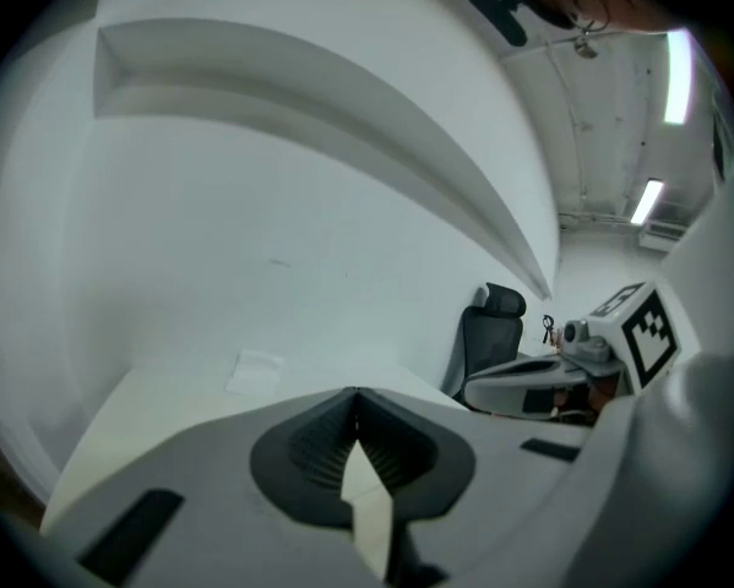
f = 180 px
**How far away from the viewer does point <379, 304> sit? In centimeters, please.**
57.2 centimeters

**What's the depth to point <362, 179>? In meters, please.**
0.466 meters

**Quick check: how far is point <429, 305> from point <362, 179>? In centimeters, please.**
51.2 centimeters

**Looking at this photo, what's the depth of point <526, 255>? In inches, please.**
48.9 inches

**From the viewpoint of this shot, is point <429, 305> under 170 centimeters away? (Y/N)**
Y

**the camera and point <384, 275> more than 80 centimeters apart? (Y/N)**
N

